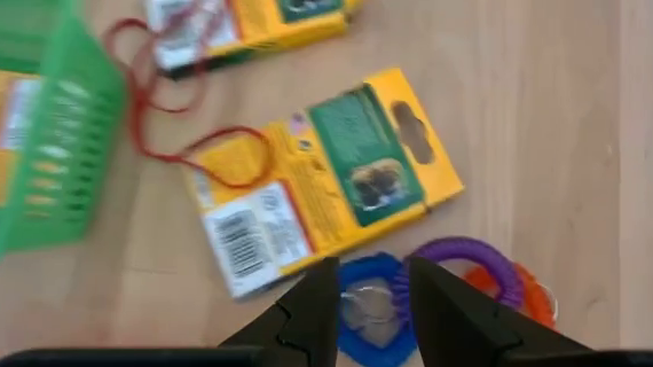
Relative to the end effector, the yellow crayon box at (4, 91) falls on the left.
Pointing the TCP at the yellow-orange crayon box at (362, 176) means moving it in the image up.
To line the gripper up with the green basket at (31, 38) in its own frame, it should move 6.0in to the left and 2.7in up.
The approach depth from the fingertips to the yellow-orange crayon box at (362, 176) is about 2.7in.
